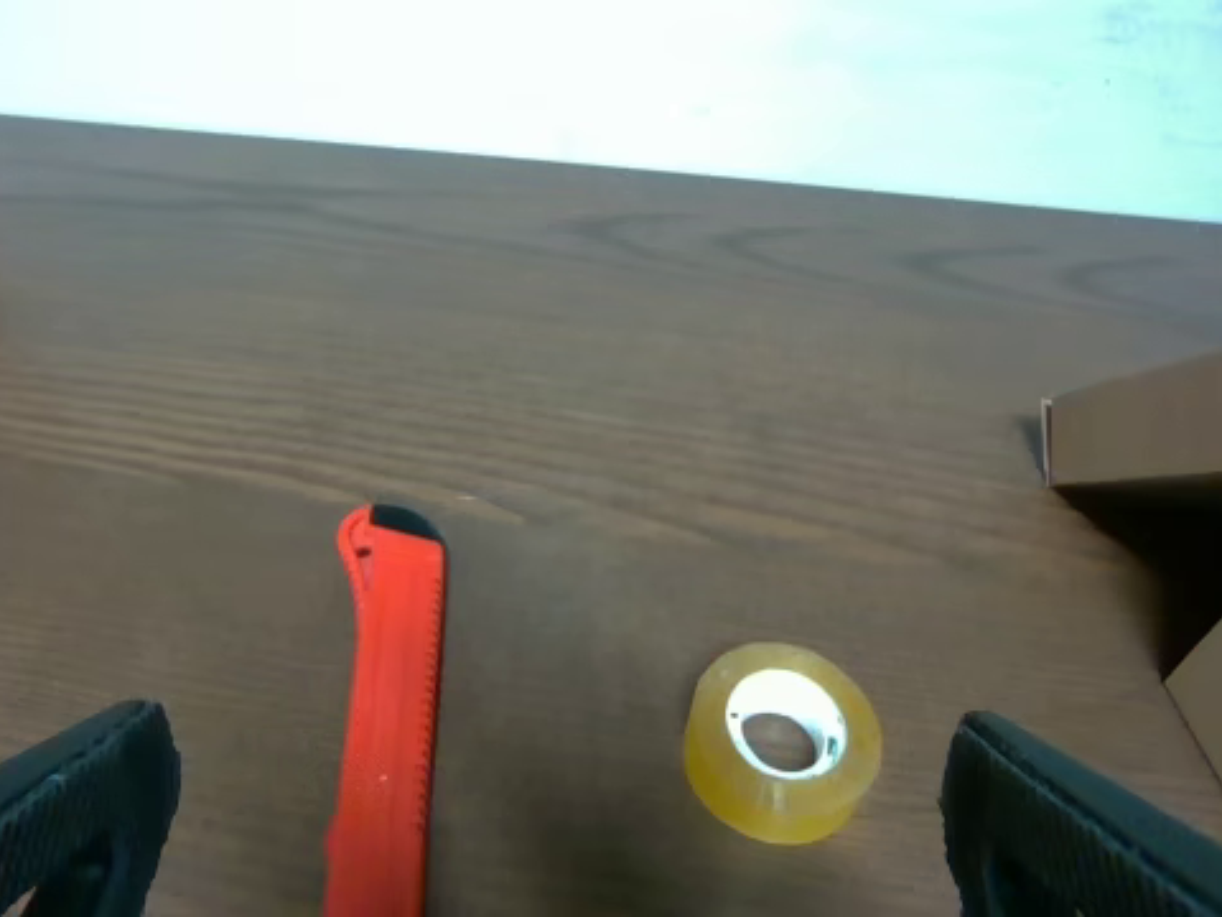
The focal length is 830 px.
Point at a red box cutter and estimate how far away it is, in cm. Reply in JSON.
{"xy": [390, 546], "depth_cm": 28.2}
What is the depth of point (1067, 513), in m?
0.335
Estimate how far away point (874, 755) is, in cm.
23.1
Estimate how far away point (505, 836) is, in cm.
22.7
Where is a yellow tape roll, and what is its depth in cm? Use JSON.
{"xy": [782, 806], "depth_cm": 22.2}
